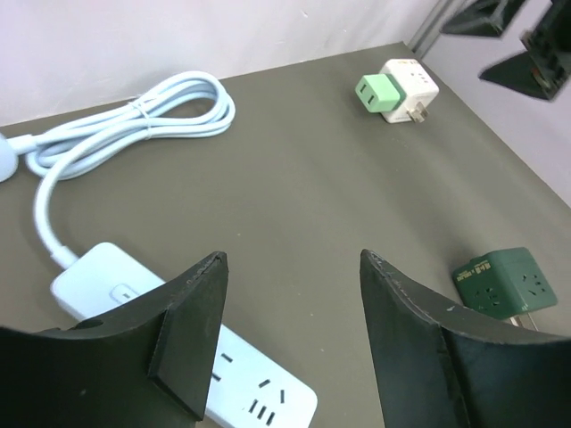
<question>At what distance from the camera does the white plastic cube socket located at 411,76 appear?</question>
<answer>421 mm</answer>
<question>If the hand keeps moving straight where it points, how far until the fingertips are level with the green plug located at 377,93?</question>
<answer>280 mm</answer>
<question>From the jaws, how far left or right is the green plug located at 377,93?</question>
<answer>96 mm to the right</answer>
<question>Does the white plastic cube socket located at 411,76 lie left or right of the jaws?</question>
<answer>right</answer>
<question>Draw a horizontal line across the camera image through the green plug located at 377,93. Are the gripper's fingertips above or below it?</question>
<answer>below</answer>
